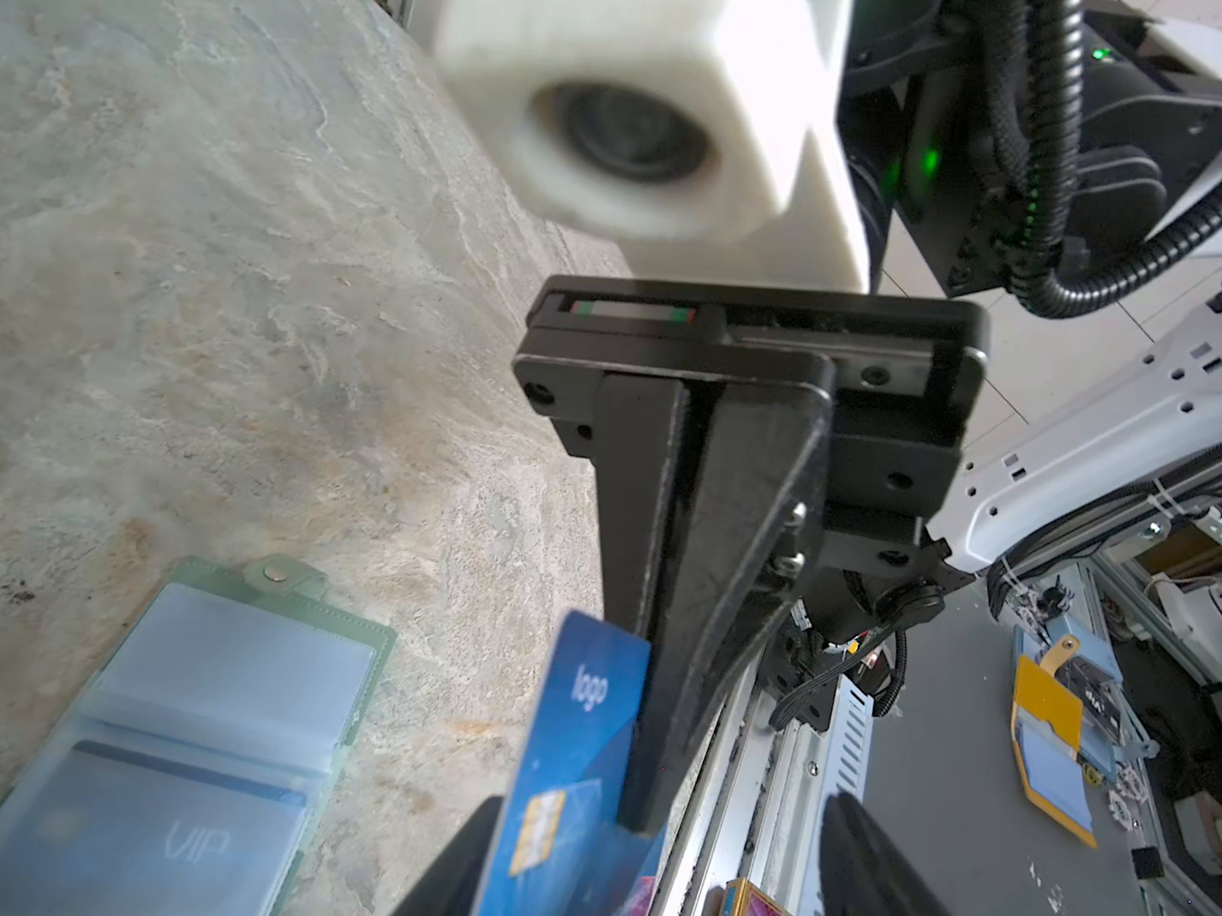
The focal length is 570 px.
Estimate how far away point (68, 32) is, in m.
0.401
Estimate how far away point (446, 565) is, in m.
0.360
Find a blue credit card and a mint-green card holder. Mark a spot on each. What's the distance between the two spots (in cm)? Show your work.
Blue credit card: pixel (577, 730), depth ≈ 8.1 cm
Mint-green card holder: pixel (167, 750), depth ≈ 23.7 cm
Difference in the image plane ≈ 20.5 cm
Depth difference = 23.7 − 8.1 = 15.6 cm
Total distance = √(difference in the image plane² + depth difference²) = √(20.5² + 15.6²) = 25.8 cm
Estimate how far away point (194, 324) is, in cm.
34.6
